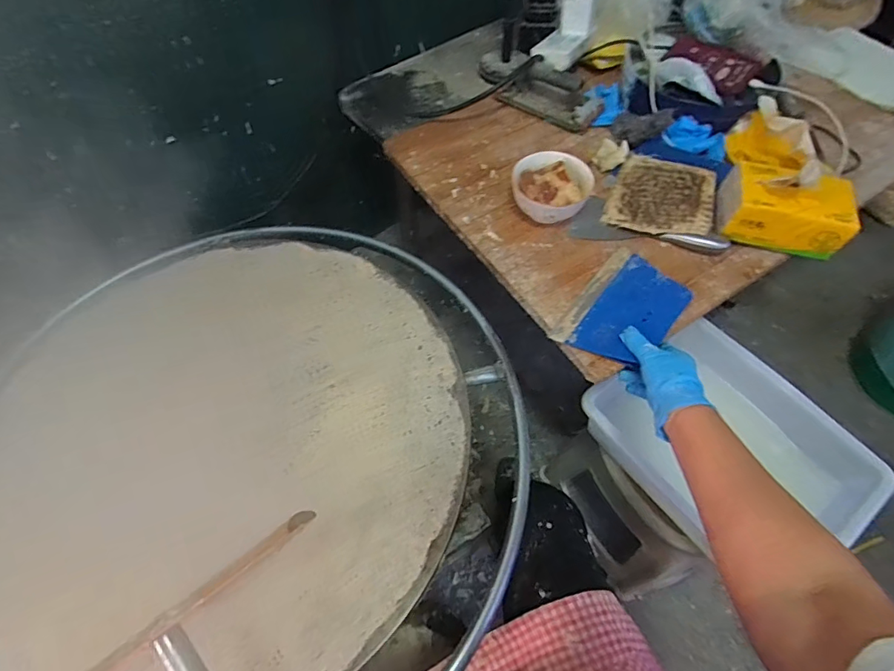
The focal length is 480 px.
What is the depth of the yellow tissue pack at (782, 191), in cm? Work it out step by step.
Opposite edges: (771, 99), (771, 251)
Physical size ≈ 22.5 cm
Size in pixels = 251 - 99 = 152 px
Distance = focal length * physical size / size in pixels = 480 * 22.5 / 152 = 71.1 cm
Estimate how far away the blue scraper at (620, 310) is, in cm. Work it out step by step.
Opposite edges: (645, 259), (578, 349)
Physical size ≈ 15.3 cm
Size in pixels = sqrt((645 - 578)^2 + (349 - 259)^2) = 112 px
Distance = focal length * physical size / size in pixels = 480 * 15.3 / 112 = 65.6 cm
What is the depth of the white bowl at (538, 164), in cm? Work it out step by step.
Opposite edges: (511, 184), (595, 184)
Physical size ≈ 12.8 cm
Size in pixels = 595 - 511 = 84 px
Distance = focal length * physical size / size in pixels = 480 * 12.8 / 84 = 73.1 cm
